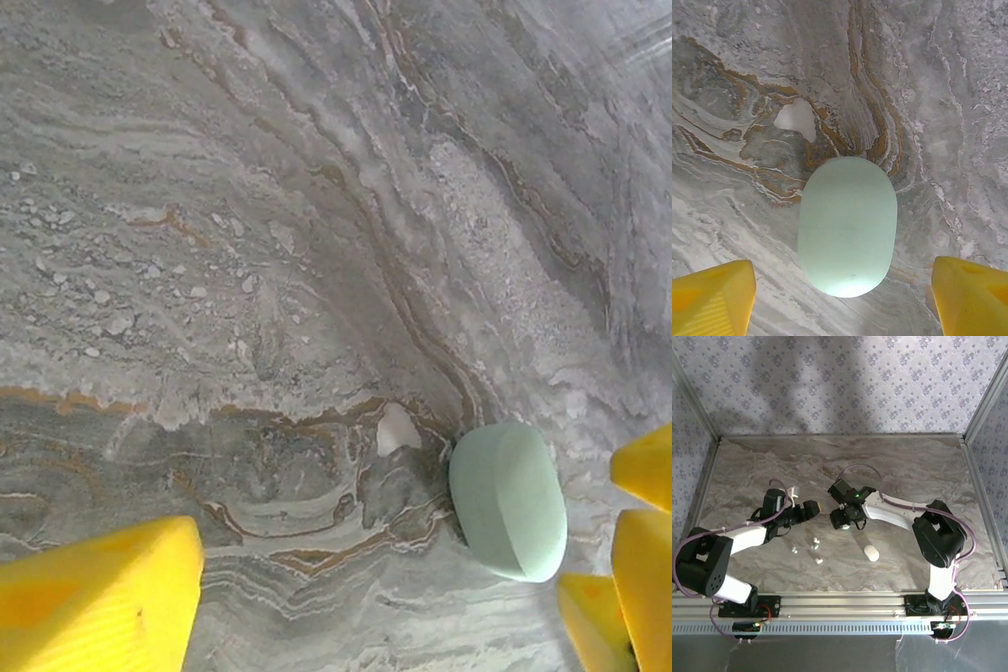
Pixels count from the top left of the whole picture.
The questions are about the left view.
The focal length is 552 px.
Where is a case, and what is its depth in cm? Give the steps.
Position in the image: (509, 502)
Edges: (487, 425), (530, 581)
Span in pixels = √((530 - 487)² + (581 - 425)²) = 162 px
Physical span ≈ 5.8 cm
Depth = focal length · physical span / span in pixels = 552 · 5.8 / 162 = 19.8 cm
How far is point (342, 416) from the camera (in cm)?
17.6
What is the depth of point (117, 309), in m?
0.13
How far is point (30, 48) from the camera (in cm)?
12.8
